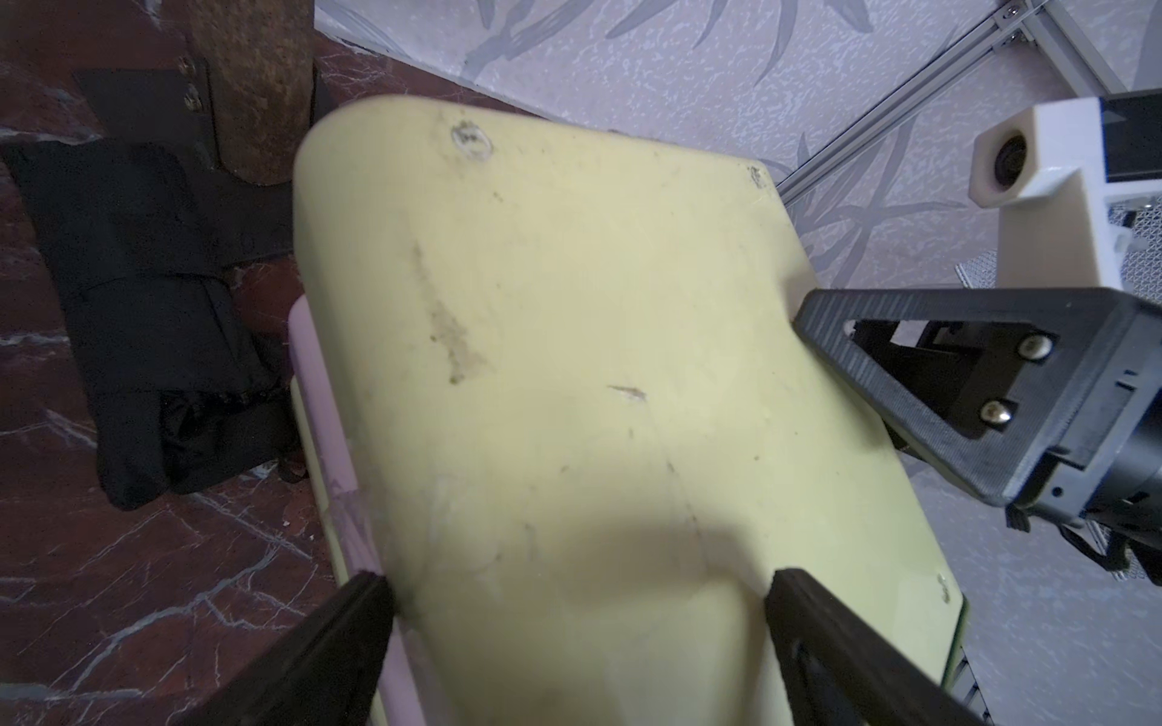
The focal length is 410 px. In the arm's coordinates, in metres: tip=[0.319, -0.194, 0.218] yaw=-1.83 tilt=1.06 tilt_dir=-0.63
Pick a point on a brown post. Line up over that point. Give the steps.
Brown post: at (252, 36)
Going straight down, the gripper lands at: (579, 591)
Offset right in the image ≈ -0.136 m
Offset up in the image ≈ 0.232 m
Image right, in the arm's axes = (cos(yaw), sin(yaw)) = (cos(-1.83), sin(-1.83)) = (-0.256, -0.967)
Image up, in the arm's axes = (-sin(yaw), cos(yaw)) = (0.967, -0.256)
Move = offset right × image right + offset up × image up = -0.136 × (-0.256, -0.967) + 0.232 × (0.967, -0.256) = (0.259, 0.072) m
New position = tip + move = (0.319, -0.194) + (0.259, 0.072) = (0.578, -0.122) m
Length of the move = √(0.259² + 0.072²) = 0.269 m
Lined up before the move (within 0.02 m)? 0.269 ≥ 0.02, so no
